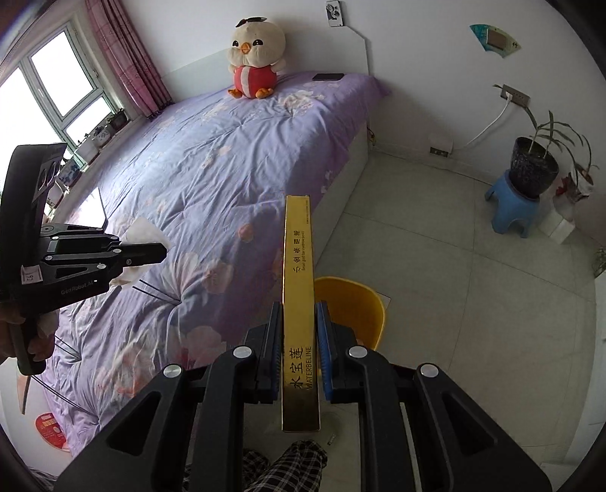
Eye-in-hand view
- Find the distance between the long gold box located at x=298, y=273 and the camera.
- The camera is 12.8 cm from the long gold box located at x=298, y=273.
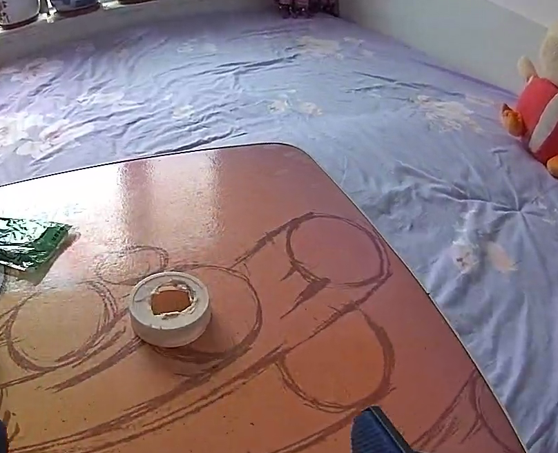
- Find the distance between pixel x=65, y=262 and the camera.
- The camera is 22.4 cm from pixel x=65, y=262.
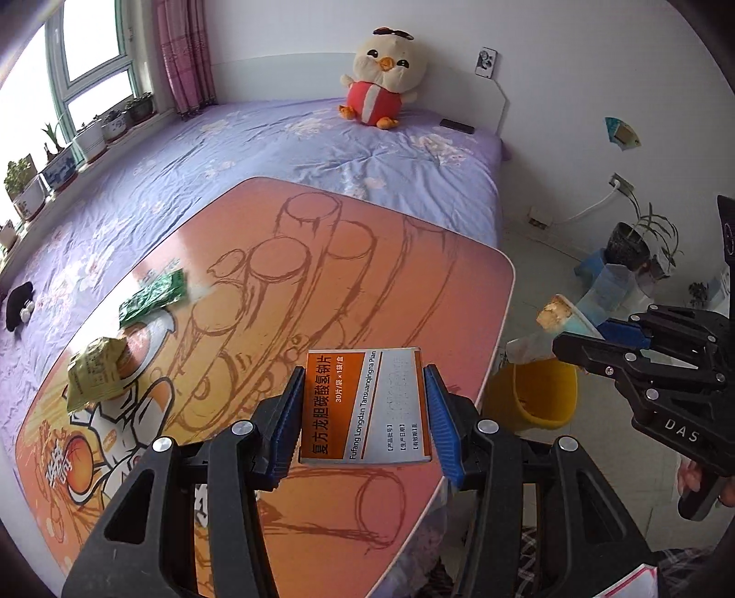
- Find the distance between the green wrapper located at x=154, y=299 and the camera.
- The camera is 21.9 cm from the green wrapper located at x=154, y=299.
